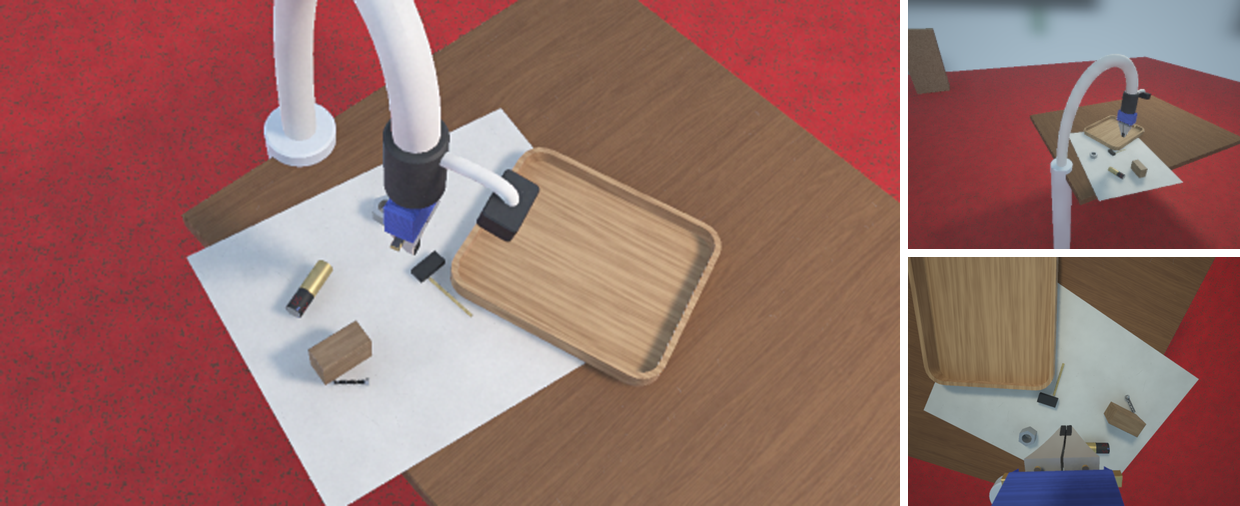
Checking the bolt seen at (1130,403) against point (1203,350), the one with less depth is the bolt seen at (1130,403).
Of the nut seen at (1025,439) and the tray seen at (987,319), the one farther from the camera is the nut.
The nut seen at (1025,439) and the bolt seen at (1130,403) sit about 232mm from each other.
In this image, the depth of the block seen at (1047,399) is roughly 266mm.
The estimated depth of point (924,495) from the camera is 1115mm.
